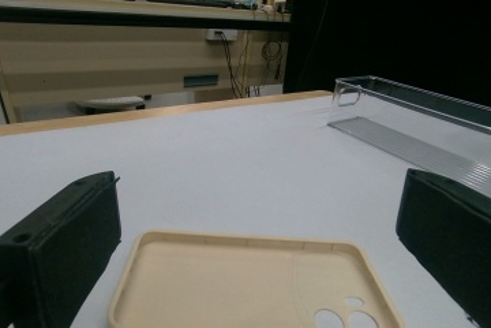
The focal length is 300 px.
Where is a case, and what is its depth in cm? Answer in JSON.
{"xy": [244, 283], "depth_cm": 20.0}
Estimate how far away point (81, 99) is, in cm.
137.4
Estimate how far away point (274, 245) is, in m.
0.231
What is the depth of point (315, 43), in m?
1.455
